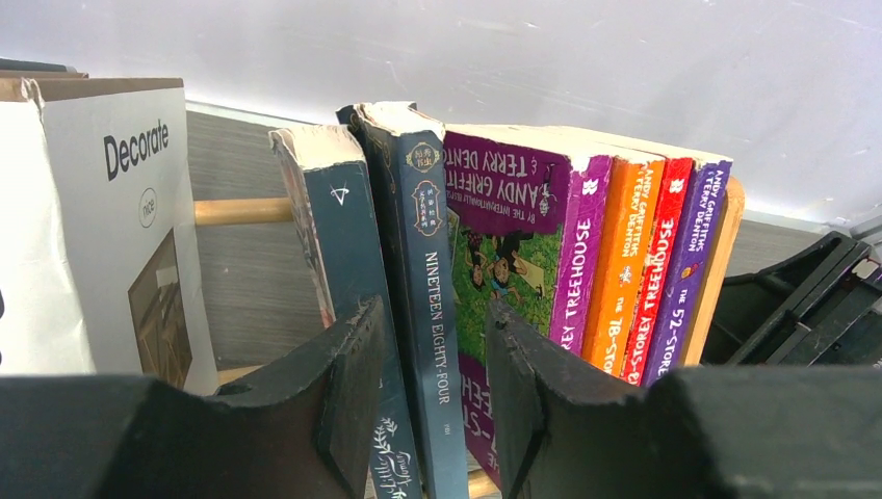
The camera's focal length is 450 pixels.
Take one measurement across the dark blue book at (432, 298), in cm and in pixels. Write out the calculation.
Real size: about 13.7 cm
Edges: (386, 102), (463, 431)
Size in pixels = sqrt((463 - 386)^2 + (431 - 102)^2) = 338 px
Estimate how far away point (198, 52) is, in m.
0.390
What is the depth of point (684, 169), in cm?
19.7
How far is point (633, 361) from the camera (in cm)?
23.0
